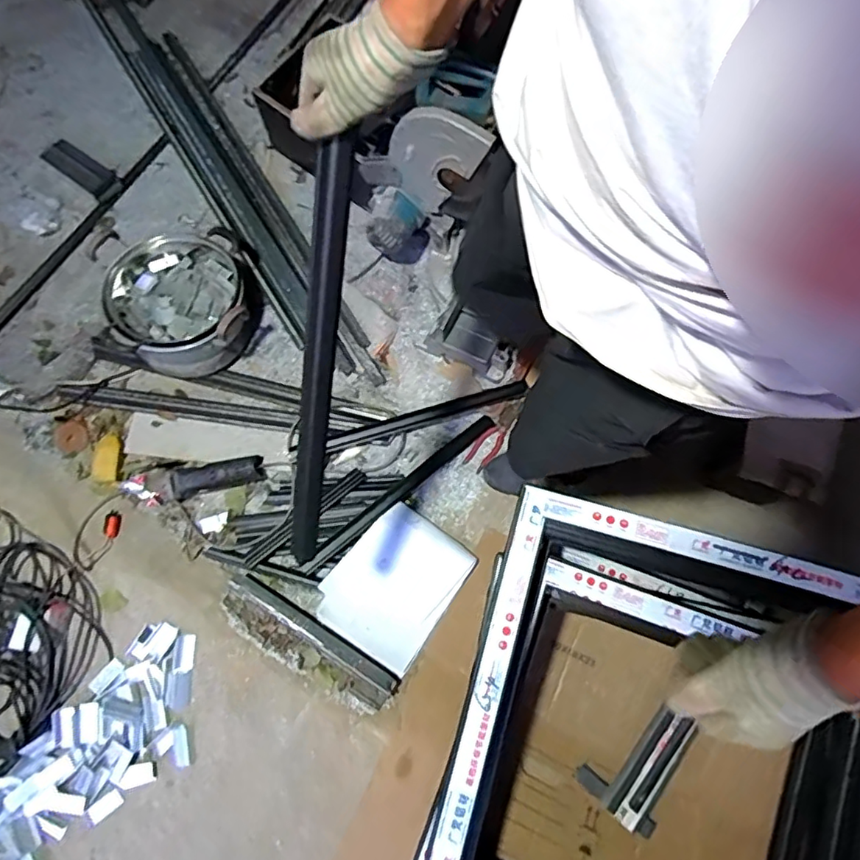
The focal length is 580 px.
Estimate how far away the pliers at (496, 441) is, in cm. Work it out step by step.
Edge pixels: (513, 402), (478, 472)
Actual size parallel to the image plane ≈ 17.9 cm
Apparent size = √((513 − 478)² + (472 − 402)²) = 78 px
Distance = focal length × actual size ÷ apparent size = 580 × 17.9 ÷ 78 = 133.1 cm
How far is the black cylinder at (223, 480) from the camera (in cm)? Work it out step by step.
Edge pixels: (170, 486), (263, 462)
Actual size parallel to the image plane ≈ 20.6 cm
Apparent size = √((263 − 170)² + (486 − 462)²) = 96 px
Distance = focal length × actual size ÷ apparent size = 580 × 20.6 ÷ 96 = 124.5 cm
